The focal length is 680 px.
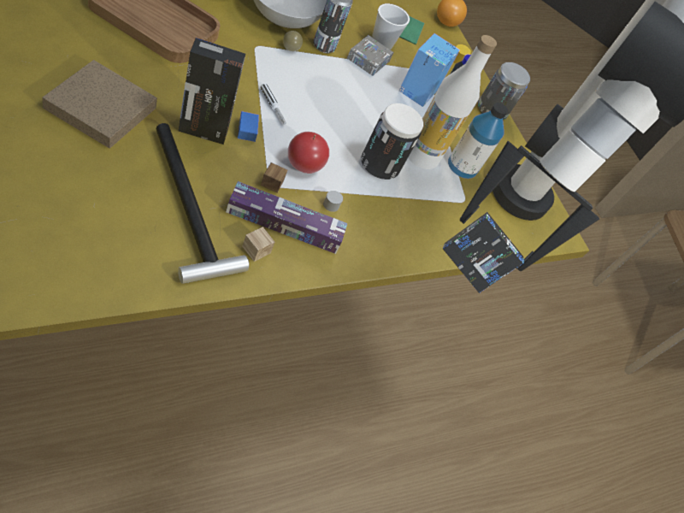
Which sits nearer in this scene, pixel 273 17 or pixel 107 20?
pixel 107 20

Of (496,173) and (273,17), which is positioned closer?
(496,173)

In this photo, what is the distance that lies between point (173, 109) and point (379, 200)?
429 mm

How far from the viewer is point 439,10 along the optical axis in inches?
66.46

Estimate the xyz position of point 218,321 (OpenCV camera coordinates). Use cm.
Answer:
(-38.7, 20.2, 212.2)

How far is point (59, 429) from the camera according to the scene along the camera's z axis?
5.915ft

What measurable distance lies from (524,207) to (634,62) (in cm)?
63.0

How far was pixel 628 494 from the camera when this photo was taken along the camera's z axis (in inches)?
87.14

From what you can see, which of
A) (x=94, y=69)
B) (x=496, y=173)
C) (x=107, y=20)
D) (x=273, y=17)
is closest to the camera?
(x=496, y=173)

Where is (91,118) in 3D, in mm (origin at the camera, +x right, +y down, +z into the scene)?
(-436, -241, 1180)

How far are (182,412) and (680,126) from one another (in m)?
2.059

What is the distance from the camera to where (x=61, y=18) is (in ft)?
4.373

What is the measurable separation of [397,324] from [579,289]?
83.2 centimetres

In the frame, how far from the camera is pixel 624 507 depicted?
7.159 feet

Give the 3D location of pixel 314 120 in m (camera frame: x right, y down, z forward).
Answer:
(-0.057, -0.279, 1.385)

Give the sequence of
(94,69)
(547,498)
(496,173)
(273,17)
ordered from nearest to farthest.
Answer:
(496,173), (94,69), (273,17), (547,498)

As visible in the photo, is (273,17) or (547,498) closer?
(273,17)

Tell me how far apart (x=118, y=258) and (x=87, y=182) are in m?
0.160

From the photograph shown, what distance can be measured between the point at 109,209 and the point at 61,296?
0.179 metres

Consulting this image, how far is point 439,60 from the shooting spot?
1423mm

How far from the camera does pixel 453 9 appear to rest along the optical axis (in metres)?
1.669

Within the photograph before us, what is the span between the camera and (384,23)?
1.522 m

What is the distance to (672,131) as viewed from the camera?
258.1cm
